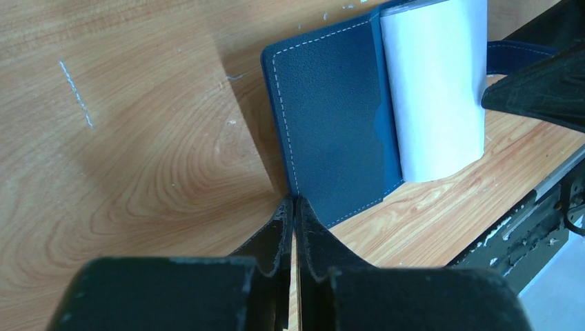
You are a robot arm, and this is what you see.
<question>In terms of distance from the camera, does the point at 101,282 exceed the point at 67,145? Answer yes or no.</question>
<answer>no</answer>
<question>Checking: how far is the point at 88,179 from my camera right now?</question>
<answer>0.108 metres</answer>
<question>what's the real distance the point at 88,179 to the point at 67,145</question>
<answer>0.014 metres</answer>
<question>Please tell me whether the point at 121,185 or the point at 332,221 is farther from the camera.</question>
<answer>the point at 332,221</answer>
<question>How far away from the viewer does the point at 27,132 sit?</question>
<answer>0.096 metres</answer>
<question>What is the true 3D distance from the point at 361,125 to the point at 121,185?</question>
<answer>0.114 metres</answer>
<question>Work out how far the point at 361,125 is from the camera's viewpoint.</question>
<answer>0.157 metres</answer>
